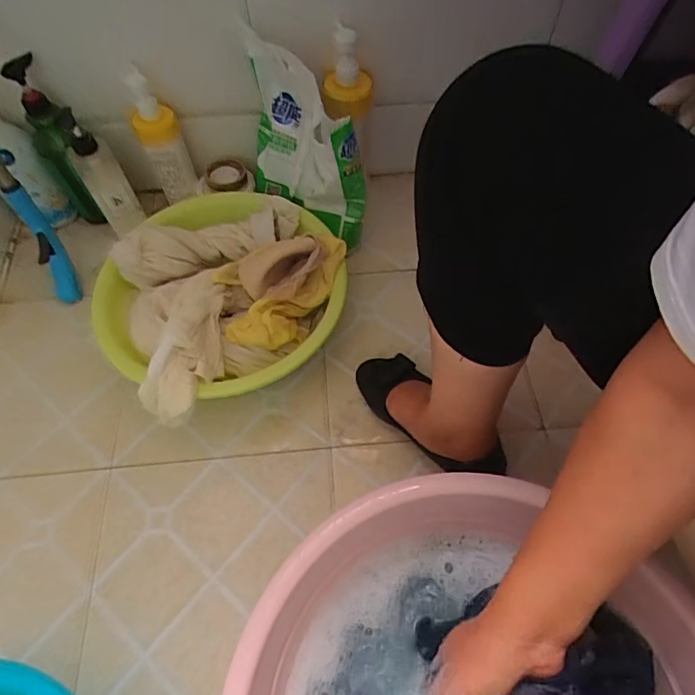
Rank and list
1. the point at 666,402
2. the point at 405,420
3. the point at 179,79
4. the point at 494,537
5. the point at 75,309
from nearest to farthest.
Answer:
the point at 666,402
the point at 494,537
the point at 405,420
the point at 75,309
the point at 179,79

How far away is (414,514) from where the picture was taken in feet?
1.575

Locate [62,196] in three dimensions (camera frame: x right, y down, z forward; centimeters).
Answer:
(-49.9, -26.5, 85.2)

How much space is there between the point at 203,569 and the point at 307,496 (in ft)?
0.499

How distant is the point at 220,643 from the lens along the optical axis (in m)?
0.555

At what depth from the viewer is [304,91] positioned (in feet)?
2.201

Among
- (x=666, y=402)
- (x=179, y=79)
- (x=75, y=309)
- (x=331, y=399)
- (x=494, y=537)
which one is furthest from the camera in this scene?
(x=179, y=79)

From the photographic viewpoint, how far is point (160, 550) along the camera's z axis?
60.7 cm

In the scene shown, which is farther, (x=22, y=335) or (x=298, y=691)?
(x=22, y=335)

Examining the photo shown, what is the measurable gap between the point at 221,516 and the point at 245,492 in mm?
41

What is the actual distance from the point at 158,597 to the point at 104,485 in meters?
0.163

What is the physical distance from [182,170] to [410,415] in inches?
22.17

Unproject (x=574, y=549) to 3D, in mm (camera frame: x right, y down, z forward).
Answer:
(153, 136, 328)

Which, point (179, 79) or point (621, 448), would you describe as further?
point (179, 79)

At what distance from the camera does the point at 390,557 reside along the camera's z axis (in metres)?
0.516

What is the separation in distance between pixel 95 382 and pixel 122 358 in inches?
4.10

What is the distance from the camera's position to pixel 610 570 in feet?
1.072

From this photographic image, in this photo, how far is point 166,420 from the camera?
2.019 feet

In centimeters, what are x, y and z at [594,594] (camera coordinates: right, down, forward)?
(17.1, 17.1, 33.7)

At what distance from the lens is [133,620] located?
22.44 inches

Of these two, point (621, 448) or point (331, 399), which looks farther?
point (331, 399)

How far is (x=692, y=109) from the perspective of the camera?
1.931ft

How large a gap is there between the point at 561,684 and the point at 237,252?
0.659 m
